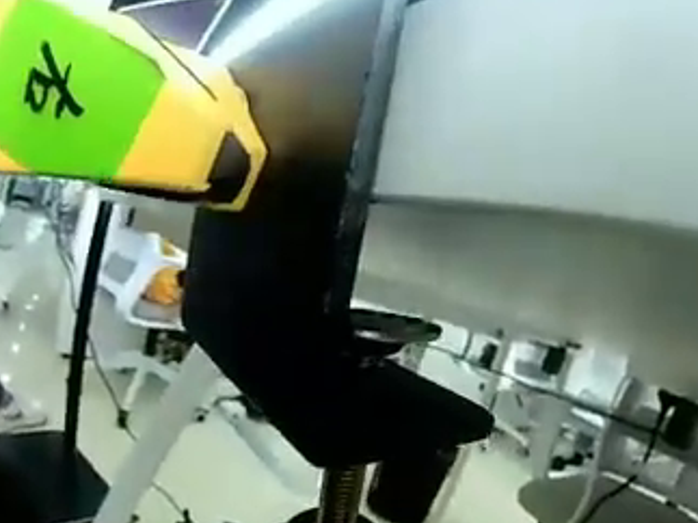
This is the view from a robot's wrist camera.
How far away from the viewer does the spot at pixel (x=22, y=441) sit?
89.0 cm

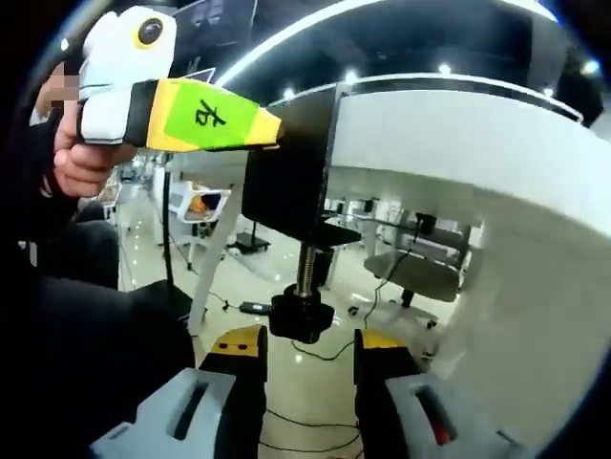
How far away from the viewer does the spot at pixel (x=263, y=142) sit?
6.7 cm

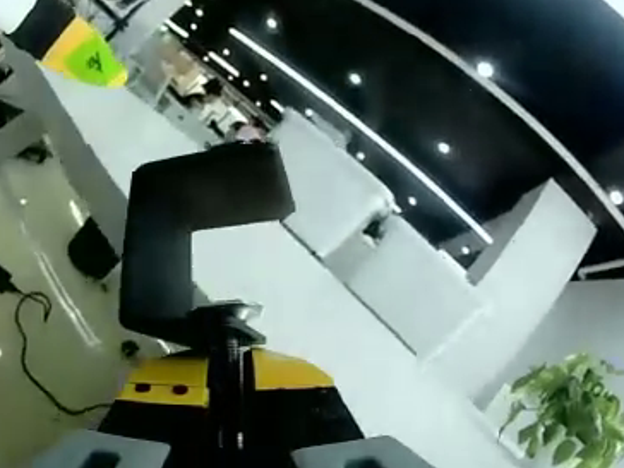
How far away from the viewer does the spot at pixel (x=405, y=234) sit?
98.3 cm

